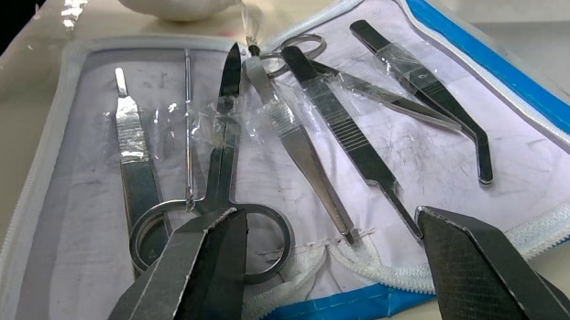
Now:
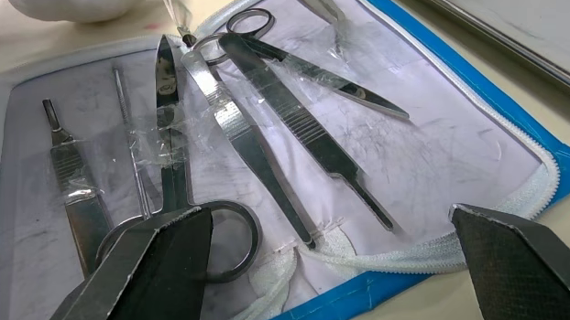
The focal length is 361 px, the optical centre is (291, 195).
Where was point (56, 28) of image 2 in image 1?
[141, 19]
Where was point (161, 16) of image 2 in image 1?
[236, 26]
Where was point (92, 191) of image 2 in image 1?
[146, 155]
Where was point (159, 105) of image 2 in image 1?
[221, 95]
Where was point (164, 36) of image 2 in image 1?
[236, 43]
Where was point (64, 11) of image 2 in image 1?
[155, 6]
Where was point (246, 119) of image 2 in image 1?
[301, 127]
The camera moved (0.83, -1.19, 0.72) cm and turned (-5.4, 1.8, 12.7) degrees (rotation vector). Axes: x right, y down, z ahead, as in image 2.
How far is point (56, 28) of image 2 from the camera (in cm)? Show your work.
In image 1: (141, 19)
Lens distortion: small
With the camera's turn undone = (141, 19) rotated by (5.4, -1.8, -12.7) degrees = (78, 14)
Shift in x = 78 - 56 = 22 px
Pixels from centre = 78 - 291 = -213 px
Depth = (focal length * move right - pixels from centre * move ahead) / shift = (361 * 0.83 - (-213) * 0.72) / 22 = (299.63 - (-153.36)) / 22 = 452.99 / 22 = 20.6 cm
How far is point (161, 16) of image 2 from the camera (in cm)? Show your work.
In image 1: (236, 26)
Lens distortion: small
With the camera's turn undone = (236, 26) rotated by (5.4, -1.8, -12.7) degrees = (180, 0)
Shift in x = 180 - 161 = 19 px
Pixels from centre = 180 - 291 = -111 px
Depth = (focal length * move right - pixels from centre * move ahead) / shift = (361 * 0.83 - (-111) * 0.72) / 19 = (299.63 - (-79.92)) / 19 = 379.55 / 19 = 20.0 cm
